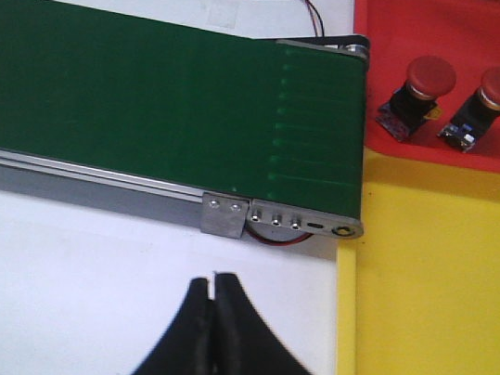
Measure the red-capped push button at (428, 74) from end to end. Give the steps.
Physical span ≈ 3.6 cm
Edge pixels: (409, 65), (452, 86)
Apparent span = sqrt((452 - 409)^2 + (86 - 65)^2) = 48 px
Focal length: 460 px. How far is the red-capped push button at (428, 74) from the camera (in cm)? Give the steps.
Depth = focal length * physical span / apparent span = 460 * 3.6 / 48 = 34.5 cm
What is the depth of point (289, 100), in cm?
35.8
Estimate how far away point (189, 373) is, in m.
0.072
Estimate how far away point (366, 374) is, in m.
0.333
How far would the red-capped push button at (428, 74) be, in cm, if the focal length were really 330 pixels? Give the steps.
Depth = focal length * physical span / apparent span = 330 * 3.6 / 48 = 24.8 cm
